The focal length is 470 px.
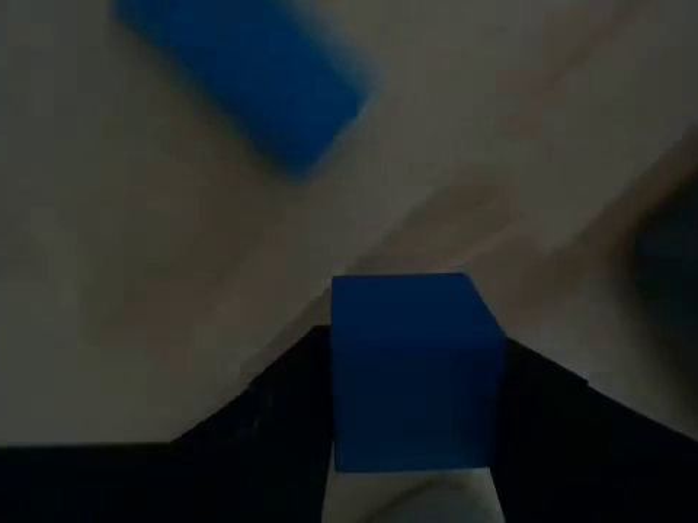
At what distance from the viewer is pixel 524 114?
0.148 meters

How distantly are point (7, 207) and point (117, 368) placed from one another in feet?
0.169

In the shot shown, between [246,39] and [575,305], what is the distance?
0.140 meters

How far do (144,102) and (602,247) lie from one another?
15.6cm

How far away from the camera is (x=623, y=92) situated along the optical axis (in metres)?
0.155

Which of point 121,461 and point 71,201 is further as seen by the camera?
point 71,201

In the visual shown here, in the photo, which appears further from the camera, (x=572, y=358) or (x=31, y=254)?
(x=572, y=358)

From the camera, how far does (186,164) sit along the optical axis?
0.129 metres

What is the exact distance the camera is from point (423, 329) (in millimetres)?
85

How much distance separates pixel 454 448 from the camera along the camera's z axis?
0.089m

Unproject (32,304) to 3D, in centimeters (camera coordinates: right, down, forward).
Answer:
(-8.5, 1.2, 12.8)

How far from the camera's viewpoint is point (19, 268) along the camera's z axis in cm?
12.5

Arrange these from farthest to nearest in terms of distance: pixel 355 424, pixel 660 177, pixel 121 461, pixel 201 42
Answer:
pixel 660 177, pixel 201 42, pixel 355 424, pixel 121 461

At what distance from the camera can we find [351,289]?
9.9 centimetres

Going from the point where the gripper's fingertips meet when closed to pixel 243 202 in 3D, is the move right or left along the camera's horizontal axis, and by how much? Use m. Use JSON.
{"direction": "left", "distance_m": 0.043}

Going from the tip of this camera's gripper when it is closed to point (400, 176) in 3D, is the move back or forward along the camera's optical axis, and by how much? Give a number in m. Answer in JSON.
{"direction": "forward", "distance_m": 0.035}

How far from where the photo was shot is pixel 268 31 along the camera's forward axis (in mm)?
113

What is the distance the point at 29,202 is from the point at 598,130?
17.2 cm

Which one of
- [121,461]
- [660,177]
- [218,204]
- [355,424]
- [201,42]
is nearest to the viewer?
[121,461]

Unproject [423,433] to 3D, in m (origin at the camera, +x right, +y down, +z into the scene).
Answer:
(0.014, 0.033, 0.088)

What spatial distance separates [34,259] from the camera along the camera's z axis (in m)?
0.126

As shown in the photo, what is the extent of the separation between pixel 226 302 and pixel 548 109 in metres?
0.119

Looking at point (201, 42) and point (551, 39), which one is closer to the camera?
point (201, 42)

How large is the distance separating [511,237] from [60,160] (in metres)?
0.135

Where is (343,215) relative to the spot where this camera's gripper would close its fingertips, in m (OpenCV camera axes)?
(-0.015, -0.033, 0.033)

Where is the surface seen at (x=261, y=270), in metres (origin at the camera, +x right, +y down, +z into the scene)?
(-0.026, 0.003, 0.140)

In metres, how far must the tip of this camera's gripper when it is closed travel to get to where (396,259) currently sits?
0.045
